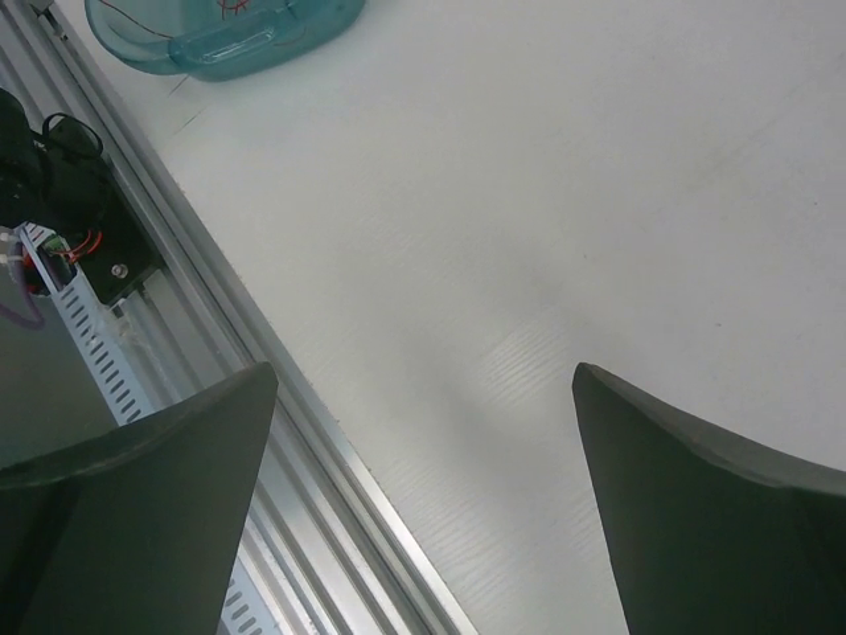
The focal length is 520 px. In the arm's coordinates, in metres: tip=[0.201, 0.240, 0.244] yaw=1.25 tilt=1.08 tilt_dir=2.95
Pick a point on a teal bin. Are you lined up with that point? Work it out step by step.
Teal bin: at (213, 40)
Where the gripper would land if lowered straight down: (500, 406)
Error right in the picture ≈ -0.199 m
Error up in the picture ≈ 0.273 m
Picture right, in the arm's axes = (cos(yaw), sin(yaw)) = (cos(1.25), sin(1.25)) = (0.315, 0.949)
Picture up, in the arm's axes = (-sin(yaw), cos(yaw)) = (-0.949, 0.315)
Move = error right × picture right + error up × picture up = -0.199 × (0.315, 0.949) + 0.273 × (-0.949, 0.315) = (-0.322, -0.103) m
Goal = tip + move = (0.201, 0.240) + (-0.322, -0.103) = (-0.121, 0.137) m
Distance to move = √((-0.322)² + (-0.103)²) = 0.338 m
Lined up (within 0.02 m)? 0.338 ≥ 0.02, so no
